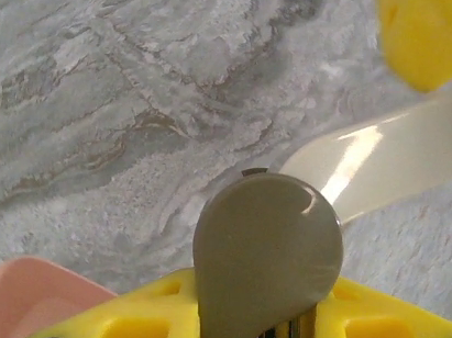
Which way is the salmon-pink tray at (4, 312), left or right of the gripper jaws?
left
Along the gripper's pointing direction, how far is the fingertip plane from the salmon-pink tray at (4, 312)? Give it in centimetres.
9.7 centimetres
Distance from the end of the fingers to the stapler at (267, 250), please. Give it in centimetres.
2.6 centimetres
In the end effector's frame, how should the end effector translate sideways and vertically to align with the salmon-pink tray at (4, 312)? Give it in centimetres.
13.5 centimetres to the left, then 11.4 centimetres down
